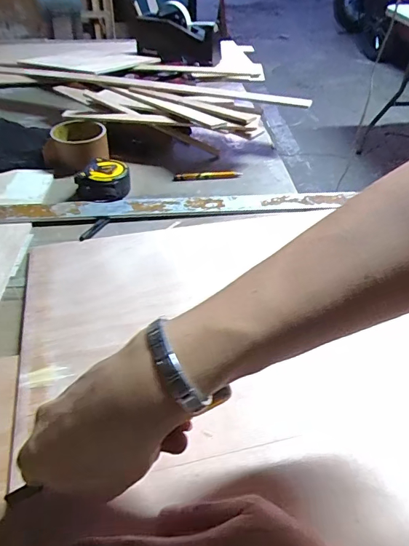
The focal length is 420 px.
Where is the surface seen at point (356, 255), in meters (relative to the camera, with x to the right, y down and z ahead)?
(0.080, -0.009, 0.221)

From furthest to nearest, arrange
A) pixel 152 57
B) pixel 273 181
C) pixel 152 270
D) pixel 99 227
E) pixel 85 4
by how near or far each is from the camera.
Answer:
pixel 85 4 > pixel 152 57 > pixel 273 181 > pixel 99 227 > pixel 152 270

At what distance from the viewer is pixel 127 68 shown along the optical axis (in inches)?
36.77

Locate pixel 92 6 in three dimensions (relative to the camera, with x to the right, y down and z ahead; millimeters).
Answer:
(-517, -1223, 1942)

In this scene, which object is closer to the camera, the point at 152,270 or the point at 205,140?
the point at 152,270

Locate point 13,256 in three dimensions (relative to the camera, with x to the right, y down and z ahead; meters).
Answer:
(-0.224, -0.019, 0.496)

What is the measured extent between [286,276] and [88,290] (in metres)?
0.279

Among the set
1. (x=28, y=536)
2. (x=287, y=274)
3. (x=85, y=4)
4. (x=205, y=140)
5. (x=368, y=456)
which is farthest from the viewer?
(x=85, y=4)

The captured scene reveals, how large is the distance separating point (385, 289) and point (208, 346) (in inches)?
3.79

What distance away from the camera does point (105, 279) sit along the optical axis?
46.1cm

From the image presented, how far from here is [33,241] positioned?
0.521 metres

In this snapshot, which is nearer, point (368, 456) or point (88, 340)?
point (368, 456)

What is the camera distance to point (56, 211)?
55.4 cm

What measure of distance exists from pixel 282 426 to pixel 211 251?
24.6 centimetres

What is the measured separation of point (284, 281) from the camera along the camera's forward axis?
22.4cm

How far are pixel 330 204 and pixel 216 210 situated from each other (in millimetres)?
162

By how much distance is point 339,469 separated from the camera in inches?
12.42

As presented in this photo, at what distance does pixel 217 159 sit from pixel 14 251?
1.159 feet

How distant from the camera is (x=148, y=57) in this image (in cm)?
99.2

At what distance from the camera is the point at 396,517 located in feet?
0.951

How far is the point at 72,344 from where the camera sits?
0.394 meters

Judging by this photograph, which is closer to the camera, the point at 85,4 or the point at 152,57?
the point at 152,57

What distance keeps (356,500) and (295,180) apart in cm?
198.7
